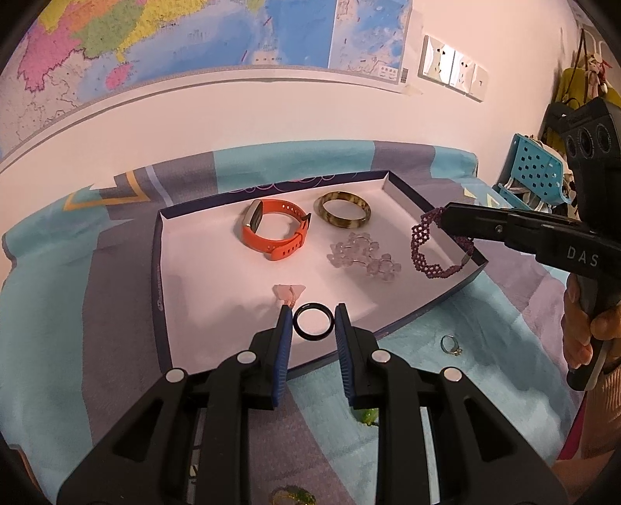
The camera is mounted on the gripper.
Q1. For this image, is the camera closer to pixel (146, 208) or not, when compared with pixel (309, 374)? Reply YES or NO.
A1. NO

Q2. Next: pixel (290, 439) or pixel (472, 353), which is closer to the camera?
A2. Pixel (290, 439)

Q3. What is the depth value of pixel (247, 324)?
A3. 6.6 inches

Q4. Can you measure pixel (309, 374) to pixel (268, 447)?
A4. 2.3 inches

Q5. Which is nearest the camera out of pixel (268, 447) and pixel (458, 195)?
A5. Pixel (268, 447)

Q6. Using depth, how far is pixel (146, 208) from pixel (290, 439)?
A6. 12.2 inches

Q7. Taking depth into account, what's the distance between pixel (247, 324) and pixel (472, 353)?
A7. 7.6 inches

